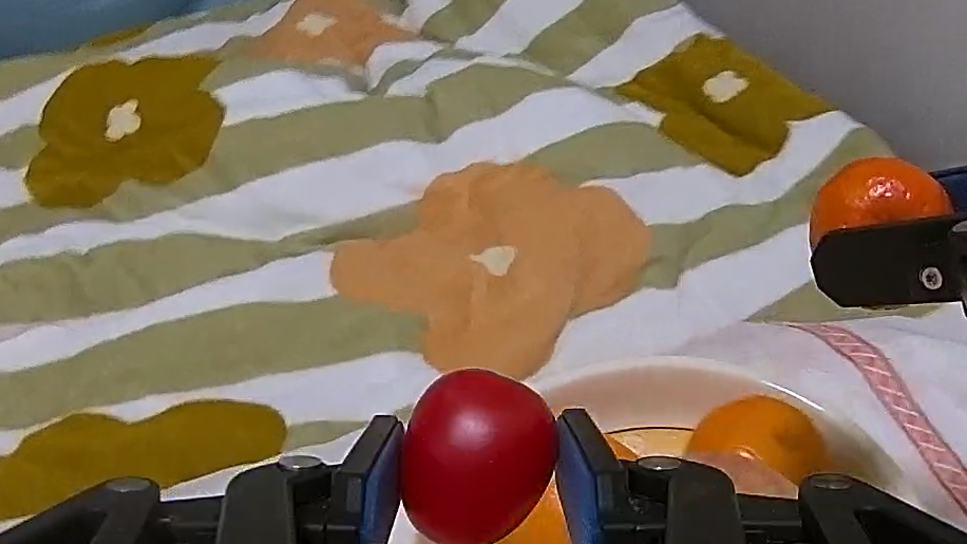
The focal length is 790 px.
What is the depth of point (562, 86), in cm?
84.2
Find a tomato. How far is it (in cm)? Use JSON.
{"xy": [481, 438], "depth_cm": 13.8}
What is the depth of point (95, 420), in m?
0.575
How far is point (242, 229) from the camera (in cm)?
73.1
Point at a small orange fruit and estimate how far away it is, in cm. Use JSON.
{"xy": [868, 191], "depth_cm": 17.5}
